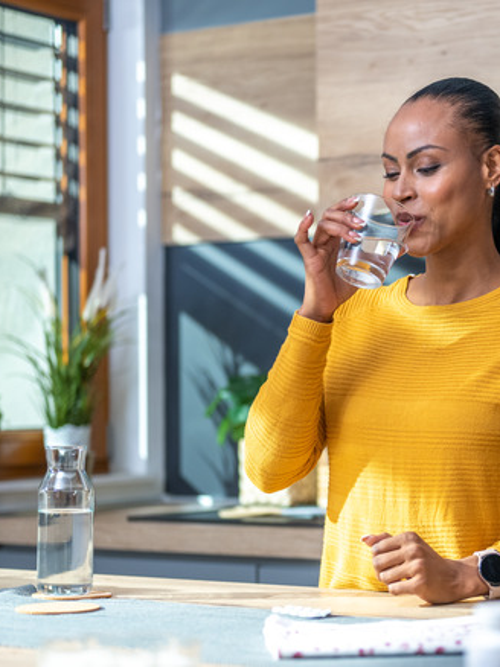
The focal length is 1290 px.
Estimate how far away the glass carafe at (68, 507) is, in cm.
155.4
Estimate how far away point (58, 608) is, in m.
1.459
